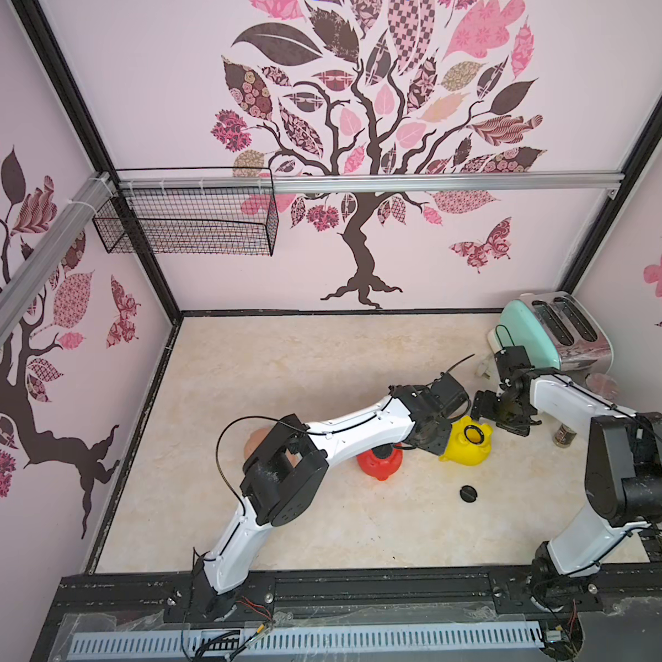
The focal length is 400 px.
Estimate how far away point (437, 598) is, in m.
0.764
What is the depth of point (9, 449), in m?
0.664
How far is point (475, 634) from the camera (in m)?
0.717
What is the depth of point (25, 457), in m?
0.699
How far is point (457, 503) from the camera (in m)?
0.869
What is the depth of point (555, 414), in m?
0.636
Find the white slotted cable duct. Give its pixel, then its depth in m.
(244, 641), 0.703 m
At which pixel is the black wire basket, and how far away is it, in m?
(150, 212), 0.967 m
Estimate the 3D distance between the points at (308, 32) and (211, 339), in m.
0.781
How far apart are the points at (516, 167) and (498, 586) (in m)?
0.909
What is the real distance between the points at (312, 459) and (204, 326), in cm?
84.5
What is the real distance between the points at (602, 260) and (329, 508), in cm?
96.3
